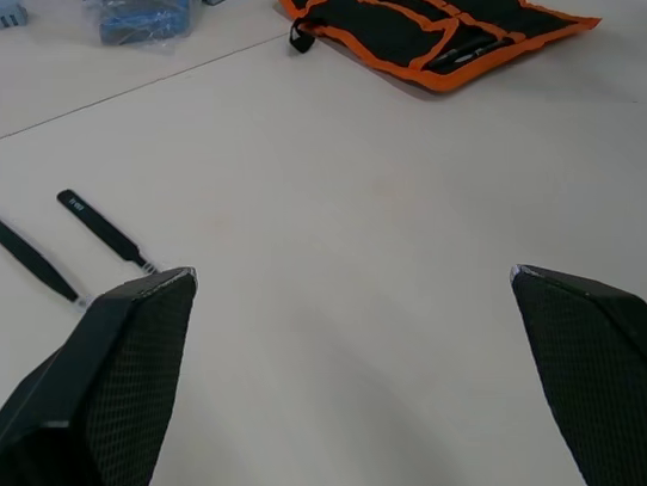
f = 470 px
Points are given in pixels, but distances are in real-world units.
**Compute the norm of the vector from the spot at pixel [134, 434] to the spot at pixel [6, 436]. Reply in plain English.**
Straight line: 1.8 cm.

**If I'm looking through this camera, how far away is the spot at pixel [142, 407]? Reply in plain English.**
Close to 7.2 cm.

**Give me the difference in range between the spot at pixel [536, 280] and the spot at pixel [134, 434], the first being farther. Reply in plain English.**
Approximately 2.4 cm.

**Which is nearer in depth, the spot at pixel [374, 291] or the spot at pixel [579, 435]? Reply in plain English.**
I'd say the spot at pixel [579, 435].

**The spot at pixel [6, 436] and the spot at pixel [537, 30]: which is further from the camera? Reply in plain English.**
Probably the spot at pixel [537, 30].

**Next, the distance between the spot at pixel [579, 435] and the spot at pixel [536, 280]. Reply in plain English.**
Around 2.9 cm, point to point.

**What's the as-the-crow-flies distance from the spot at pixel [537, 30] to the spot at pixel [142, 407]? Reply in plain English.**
38.3 cm

